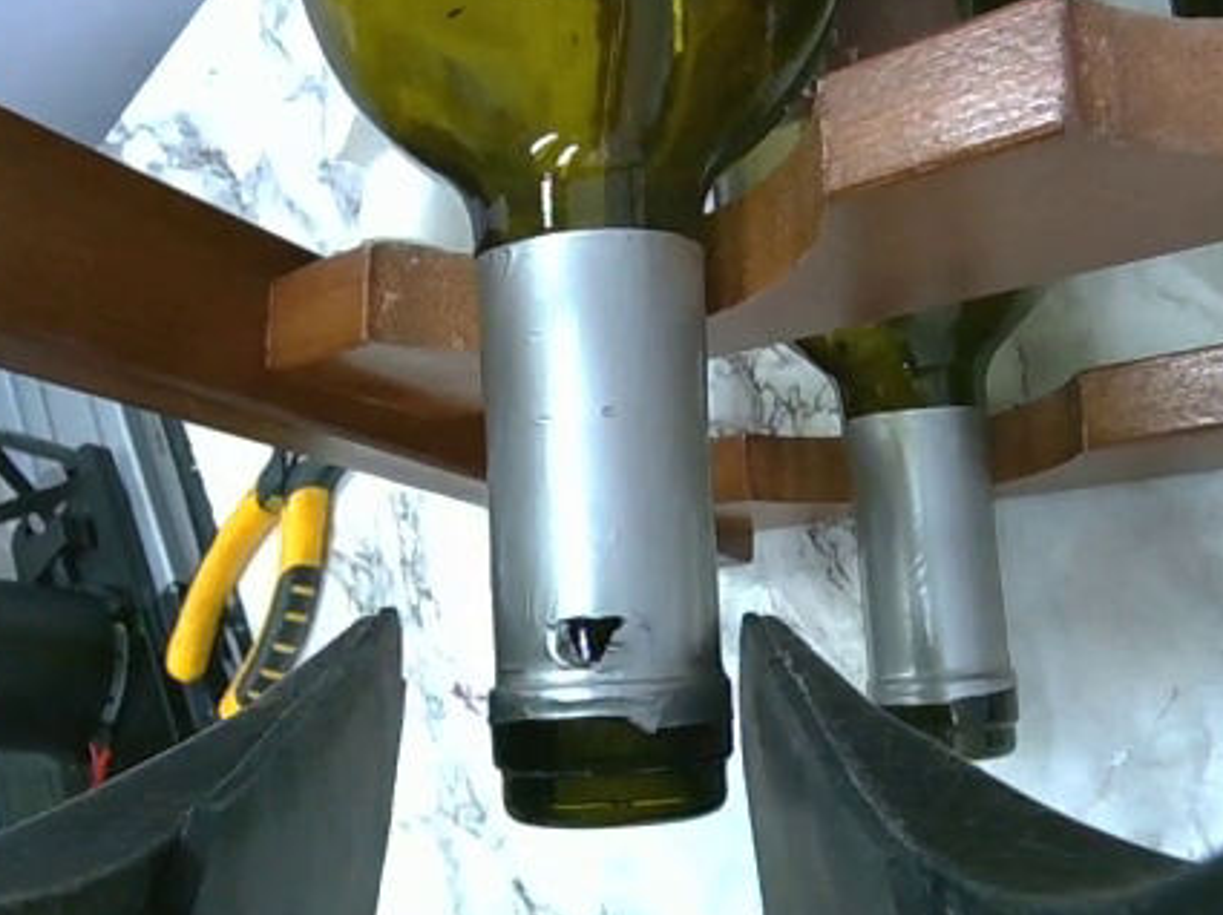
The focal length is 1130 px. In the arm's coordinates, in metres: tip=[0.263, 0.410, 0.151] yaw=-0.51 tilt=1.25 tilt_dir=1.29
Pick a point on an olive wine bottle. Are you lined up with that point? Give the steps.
Olive wine bottle: at (907, 375)
Spot straight below the gripper: (568, 645)
Gap right in the image ≈ 0.024 m
Gap up in the image ≈ 0.060 m
Image right, in the arm's axes = (cos(yaw), sin(yaw)) = (cos(-0.51), sin(-0.51)) = (0.873, -0.488)
Image up, in the arm's axes = (-sin(yaw), cos(yaw)) = (0.488, 0.873)
Move = gap right · image right + gap up · image up = 0.024 · (0.873, -0.488) + 0.060 · (0.488, 0.873) = (0.050, 0.041) m
Target = tip + move = (0.263, 0.410) + (0.050, 0.041) = (0.313, 0.451) m
Distance to move = √(0.050² + 0.041²) = 0.065 m
Lined up (within 0.02 m)? 0.065 ≥ 0.02, so no
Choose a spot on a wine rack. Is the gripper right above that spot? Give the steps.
Wine rack: at (1060, 136)
Spot straight below the gripper: (568, 645)
Gap right in the image ≈ 0.073 m
Gap up in the image ≈ 0.037 m
Image right, in the arm's axes = (cos(yaw), sin(yaw)) = (cos(-0.51), sin(-0.51)) = (0.873, -0.488)
Image up, in the arm's axes = (-sin(yaw), cos(yaw)) = (0.488, 0.873)
Move = gap right · image right + gap up · image up = 0.073 · (0.873, -0.488) + 0.037 · (0.488, 0.873) = (0.082, -0.003) m
Target = tip + move = (0.263, 0.410) + (0.082, -0.003) = (0.345, 0.407) m
Distance to move = √(0.082² + (-0.003)²) = 0.082 m
Lined up (within 0.02 m)? 0.082 ≥ 0.02, so no
